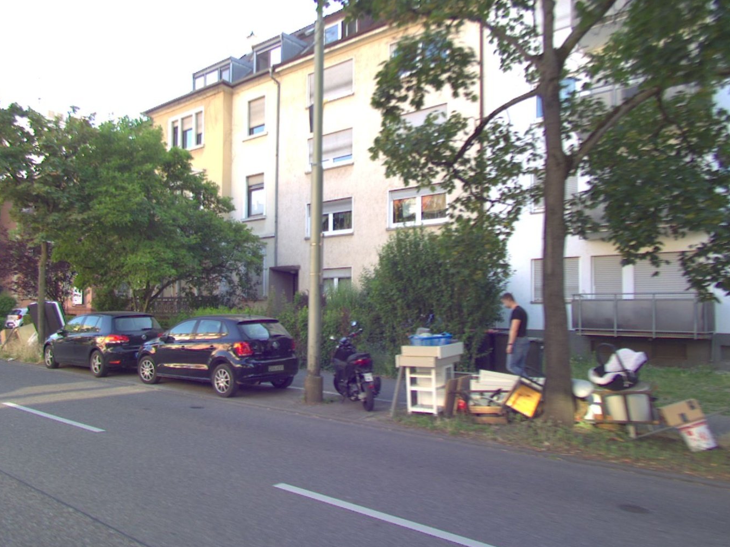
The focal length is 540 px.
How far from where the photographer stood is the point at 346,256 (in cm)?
2171

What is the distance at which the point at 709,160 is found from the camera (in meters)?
9.30

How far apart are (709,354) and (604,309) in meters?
2.73

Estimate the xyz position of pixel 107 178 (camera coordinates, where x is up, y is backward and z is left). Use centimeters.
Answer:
(276, -1539, 763)

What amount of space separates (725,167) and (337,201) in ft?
48.3

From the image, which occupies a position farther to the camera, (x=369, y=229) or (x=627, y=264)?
(x=369, y=229)

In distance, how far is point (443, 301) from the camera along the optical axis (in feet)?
39.1

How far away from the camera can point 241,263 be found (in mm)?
20430

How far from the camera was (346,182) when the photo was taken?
2193 cm

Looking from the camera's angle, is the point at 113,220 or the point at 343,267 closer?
the point at 113,220

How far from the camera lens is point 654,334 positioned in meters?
14.5

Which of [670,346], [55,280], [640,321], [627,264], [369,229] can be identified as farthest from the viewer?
[55,280]

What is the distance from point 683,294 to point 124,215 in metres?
15.5

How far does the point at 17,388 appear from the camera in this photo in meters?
9.61

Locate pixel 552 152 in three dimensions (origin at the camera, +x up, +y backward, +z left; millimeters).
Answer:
(1492, -7265, -2343)

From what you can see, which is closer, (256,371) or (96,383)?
(256,371)

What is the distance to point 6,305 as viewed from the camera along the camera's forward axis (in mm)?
34821

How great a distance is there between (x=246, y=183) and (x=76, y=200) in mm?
10391

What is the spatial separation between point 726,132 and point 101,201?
14.7 m

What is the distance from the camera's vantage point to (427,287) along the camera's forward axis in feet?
38.0

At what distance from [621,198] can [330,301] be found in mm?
11925

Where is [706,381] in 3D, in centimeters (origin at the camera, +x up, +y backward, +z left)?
(-223, -1221, -708)

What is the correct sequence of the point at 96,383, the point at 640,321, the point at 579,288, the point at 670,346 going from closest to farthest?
the point at 96,383 < the point at 640,321 < the point at 670,346 < the point at 579,288
